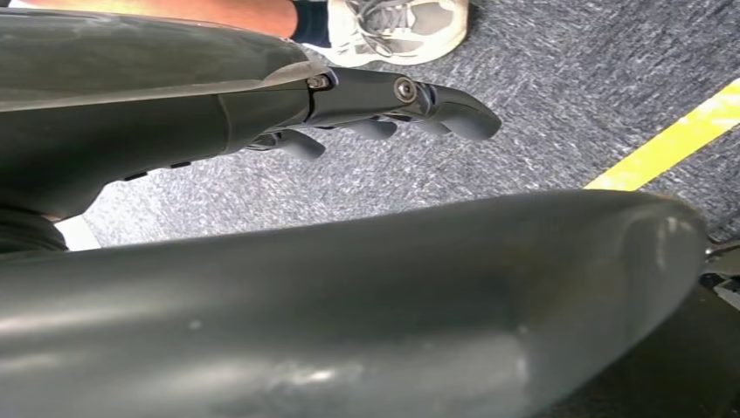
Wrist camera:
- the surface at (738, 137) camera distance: 50.6 centimetres
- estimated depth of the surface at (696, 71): 49.4 centimetres
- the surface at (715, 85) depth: 49.3 centimetres
